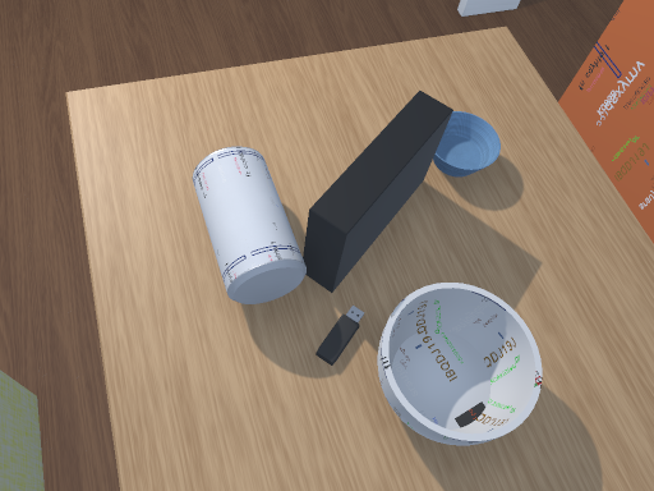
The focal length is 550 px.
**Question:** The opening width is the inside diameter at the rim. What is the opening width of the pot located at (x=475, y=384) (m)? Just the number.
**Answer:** 0.109

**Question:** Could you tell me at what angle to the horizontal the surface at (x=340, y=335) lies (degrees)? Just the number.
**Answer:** 1

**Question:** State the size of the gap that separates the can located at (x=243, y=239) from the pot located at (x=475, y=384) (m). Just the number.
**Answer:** 0.077

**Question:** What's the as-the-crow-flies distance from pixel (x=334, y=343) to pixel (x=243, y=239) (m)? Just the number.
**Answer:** 0.112

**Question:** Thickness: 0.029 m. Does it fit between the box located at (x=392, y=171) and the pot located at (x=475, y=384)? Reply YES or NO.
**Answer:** YES

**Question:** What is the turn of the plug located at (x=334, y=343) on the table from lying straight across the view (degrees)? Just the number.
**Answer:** 57

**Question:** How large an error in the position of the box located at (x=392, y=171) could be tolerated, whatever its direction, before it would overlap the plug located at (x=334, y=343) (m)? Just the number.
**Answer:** 0.021

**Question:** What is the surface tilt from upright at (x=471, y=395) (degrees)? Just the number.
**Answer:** 90

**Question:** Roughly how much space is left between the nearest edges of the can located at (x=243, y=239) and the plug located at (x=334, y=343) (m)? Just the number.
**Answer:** 0.044

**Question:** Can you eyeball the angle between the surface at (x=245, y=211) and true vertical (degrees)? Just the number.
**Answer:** 85

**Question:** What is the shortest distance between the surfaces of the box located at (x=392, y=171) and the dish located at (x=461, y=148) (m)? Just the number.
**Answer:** 0.009

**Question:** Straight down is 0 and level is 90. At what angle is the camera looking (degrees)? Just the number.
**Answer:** 30

